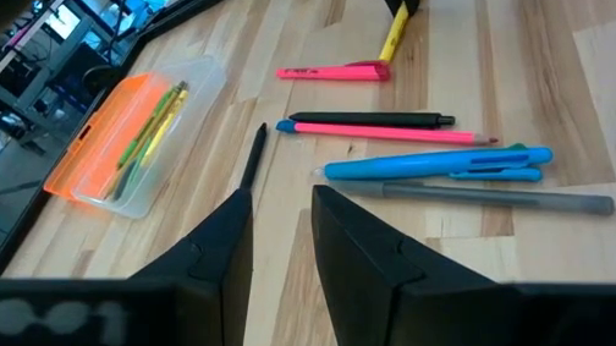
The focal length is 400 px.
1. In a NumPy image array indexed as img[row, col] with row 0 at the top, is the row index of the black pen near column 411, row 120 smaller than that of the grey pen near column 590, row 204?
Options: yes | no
yes
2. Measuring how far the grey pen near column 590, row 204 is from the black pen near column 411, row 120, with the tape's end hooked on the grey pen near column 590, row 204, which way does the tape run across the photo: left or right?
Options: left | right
left
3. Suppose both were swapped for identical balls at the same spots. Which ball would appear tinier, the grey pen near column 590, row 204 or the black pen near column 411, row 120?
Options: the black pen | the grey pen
the black pen
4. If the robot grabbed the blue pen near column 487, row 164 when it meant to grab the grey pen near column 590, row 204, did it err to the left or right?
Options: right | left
left
